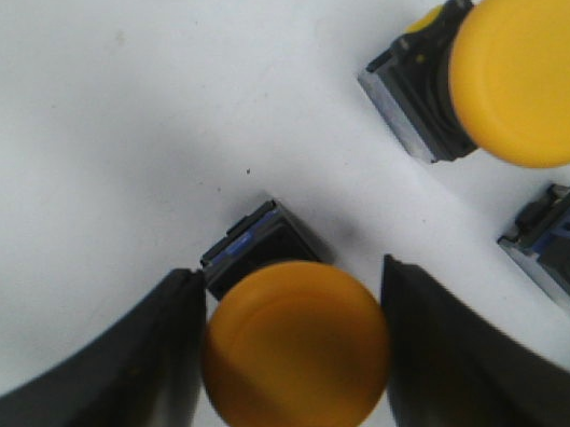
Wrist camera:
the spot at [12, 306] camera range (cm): 17
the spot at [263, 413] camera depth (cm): 11
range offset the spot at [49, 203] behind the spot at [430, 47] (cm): 4
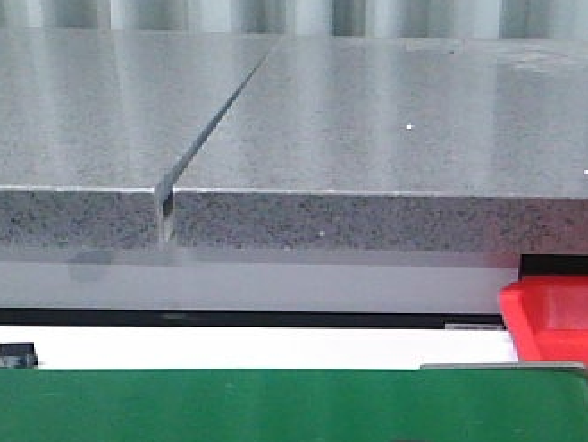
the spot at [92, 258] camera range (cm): 55
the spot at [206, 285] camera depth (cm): 55
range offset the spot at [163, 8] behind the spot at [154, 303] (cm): 50
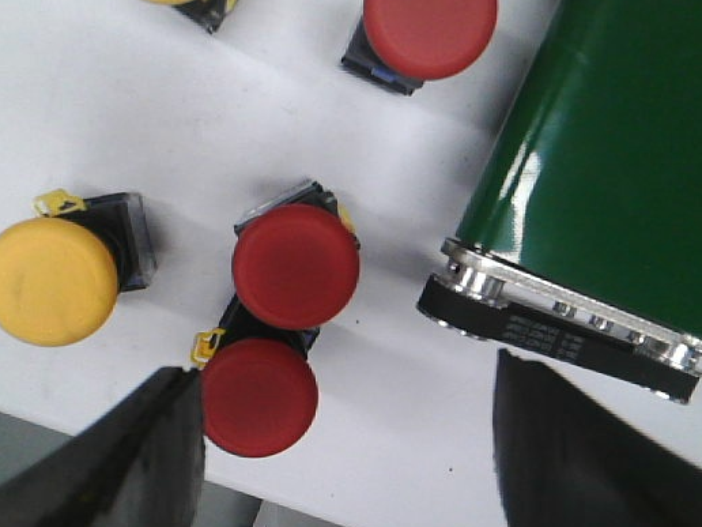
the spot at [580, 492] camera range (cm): 8
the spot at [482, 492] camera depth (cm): 31
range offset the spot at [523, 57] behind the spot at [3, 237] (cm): 7
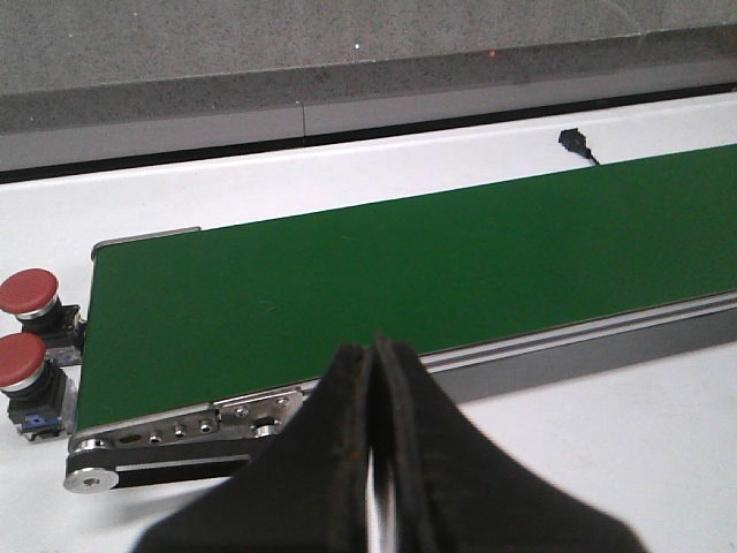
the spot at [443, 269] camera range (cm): 41
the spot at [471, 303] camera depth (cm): 39
